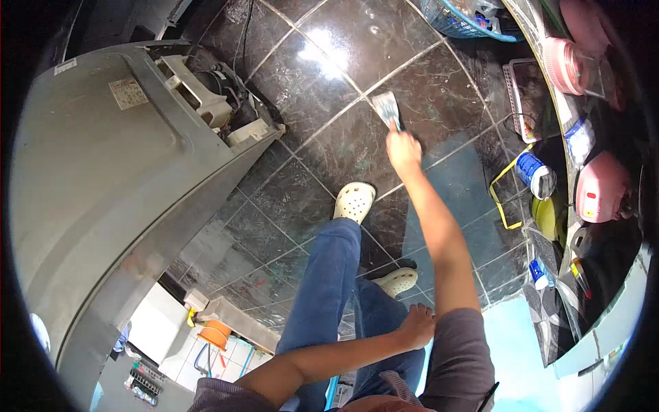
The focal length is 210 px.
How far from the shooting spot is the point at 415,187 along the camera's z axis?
41.5cm

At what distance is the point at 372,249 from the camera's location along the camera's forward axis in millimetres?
891

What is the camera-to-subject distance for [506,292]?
2.892 ft

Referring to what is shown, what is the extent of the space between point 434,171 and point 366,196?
0.244 m

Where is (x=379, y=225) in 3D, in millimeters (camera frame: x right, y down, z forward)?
(173, 94, 791)

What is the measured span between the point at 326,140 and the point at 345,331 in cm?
139.1

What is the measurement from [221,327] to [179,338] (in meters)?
0.627

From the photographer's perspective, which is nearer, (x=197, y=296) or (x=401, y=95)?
(x=401, y=95)

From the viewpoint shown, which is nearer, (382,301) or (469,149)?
(469,149)

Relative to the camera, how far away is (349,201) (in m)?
0.686

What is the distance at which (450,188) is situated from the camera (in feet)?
2.139

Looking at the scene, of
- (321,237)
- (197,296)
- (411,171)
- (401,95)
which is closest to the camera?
(411,171)

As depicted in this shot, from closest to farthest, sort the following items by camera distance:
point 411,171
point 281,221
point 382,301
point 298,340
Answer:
point 298,340
point 411,171
point 382,301
point 281,221

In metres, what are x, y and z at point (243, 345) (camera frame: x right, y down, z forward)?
(-1.056, 1.689, 1.877)

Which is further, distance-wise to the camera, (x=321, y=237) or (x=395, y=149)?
(x=321, y=237)

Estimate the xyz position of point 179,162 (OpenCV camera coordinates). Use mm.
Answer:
(-259, -65, 281)

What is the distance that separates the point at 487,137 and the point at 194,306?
2443 millimetres

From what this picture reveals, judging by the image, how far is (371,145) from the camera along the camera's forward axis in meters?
0.631

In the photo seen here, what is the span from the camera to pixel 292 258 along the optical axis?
97.5 cm

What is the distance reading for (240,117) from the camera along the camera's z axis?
577 mm

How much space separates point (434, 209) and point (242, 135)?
1.513 feet

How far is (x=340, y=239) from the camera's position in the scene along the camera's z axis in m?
0.653

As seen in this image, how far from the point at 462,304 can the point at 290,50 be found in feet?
2.421
